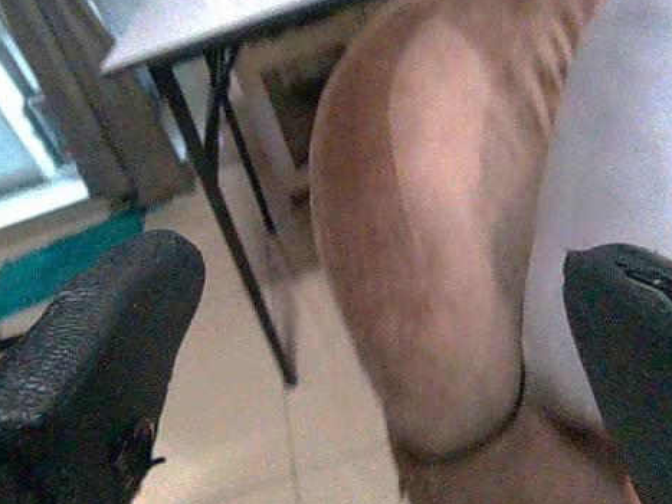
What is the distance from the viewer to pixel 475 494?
542mm

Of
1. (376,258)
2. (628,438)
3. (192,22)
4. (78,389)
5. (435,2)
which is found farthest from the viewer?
(192,22)

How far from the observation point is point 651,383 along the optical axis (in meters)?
0.077

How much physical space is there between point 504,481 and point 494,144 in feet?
1.096

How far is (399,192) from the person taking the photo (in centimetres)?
51.6

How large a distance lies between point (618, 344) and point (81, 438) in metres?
0.071

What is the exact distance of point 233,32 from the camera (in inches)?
29.82

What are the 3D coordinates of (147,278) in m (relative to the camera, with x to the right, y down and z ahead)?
(-0.025, 0.004, 0.079)

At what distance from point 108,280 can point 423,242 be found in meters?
0.447

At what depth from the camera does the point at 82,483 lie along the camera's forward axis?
0.214 feet

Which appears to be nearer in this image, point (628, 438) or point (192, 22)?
point (628, 438)

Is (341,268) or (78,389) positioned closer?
(78,389)

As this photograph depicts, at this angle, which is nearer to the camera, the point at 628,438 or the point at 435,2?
the point at 628,438

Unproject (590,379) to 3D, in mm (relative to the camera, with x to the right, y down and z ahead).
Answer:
(41, 20, 94)

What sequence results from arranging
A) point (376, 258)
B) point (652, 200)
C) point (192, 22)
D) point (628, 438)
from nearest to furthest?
point (628, 438) < point (652, 200) < point (376, 258) < point (192, 22)

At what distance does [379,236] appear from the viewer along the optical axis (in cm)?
49.7

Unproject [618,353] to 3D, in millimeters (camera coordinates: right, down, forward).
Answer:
(41, 15, 84)

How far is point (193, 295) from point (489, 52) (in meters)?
0.609

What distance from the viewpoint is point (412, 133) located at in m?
0.554

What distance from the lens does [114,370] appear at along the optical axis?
6.9cm

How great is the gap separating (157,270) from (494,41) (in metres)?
0.629

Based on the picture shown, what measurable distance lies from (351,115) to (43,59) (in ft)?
3.992

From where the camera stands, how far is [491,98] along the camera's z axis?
62.2cm
